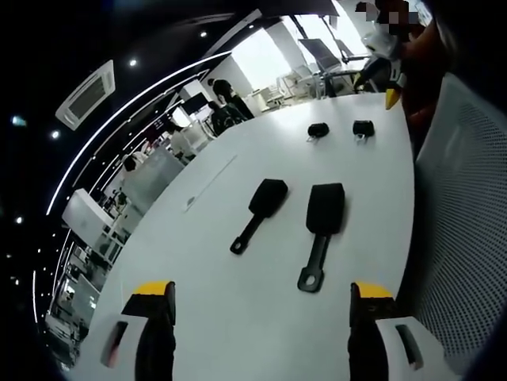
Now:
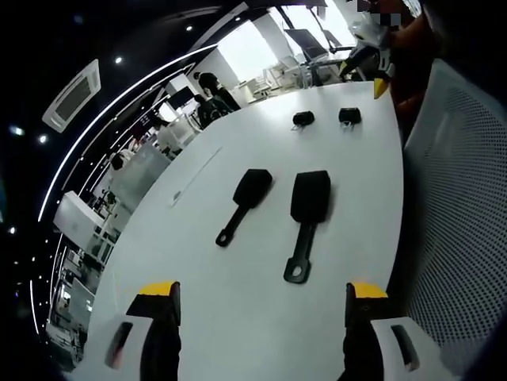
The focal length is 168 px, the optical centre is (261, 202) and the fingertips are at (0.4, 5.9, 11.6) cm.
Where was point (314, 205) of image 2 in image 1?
[329, 217]
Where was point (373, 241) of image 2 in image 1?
[384, 252]
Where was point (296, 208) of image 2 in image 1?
[311, 219]
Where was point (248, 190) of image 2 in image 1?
[264, 200]
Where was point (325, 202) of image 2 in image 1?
[339, 214]
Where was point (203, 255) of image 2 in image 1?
[216, 262]
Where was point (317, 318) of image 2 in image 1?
[327, 326]
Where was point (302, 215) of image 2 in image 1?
[317, 226]
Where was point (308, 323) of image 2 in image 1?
[318, 330]
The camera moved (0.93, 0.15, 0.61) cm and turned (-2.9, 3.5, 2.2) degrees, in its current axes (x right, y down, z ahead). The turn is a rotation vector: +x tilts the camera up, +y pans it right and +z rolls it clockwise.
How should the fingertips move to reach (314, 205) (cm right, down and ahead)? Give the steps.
Match in image 1: (329, 217)
Lens distortion: small
Without the rotation = (329, 217) rotated by (2.9, -3.5, -2.2) degrees = (318, 206)
Disparity in x = 318 - 314 = 4 px, too small to triangulate
Depth ≈ 20.7 cm
Right of the camera ≈ 6.8 cm
Down from the camera ≈ 0.4 cm
Offset = (right, down, depth) - fingertips = (6.8, 0.4, 20.7) - (0.4, 5.9, 11.6) = (6.4, -5.5, 9.1) cm
Would the fingertips close on that exact spot? no
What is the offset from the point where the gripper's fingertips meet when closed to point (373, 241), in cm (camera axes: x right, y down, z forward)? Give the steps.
Match in image 1: (384, 252)
Lens distortion: too large to triangulate
Depth ≈ 15.9 cm
Right of the camera ≈ 13.0 cm
Down from the camera ≈ 4.5 cm
Offset = (right, down, depth) - fingertips = (13.0, 4.5, 15.9) - (0.4, 5.9, 11.6) = (12.6, -1.4, 4.3) cm
Would the fingertips close on that exact spot? no
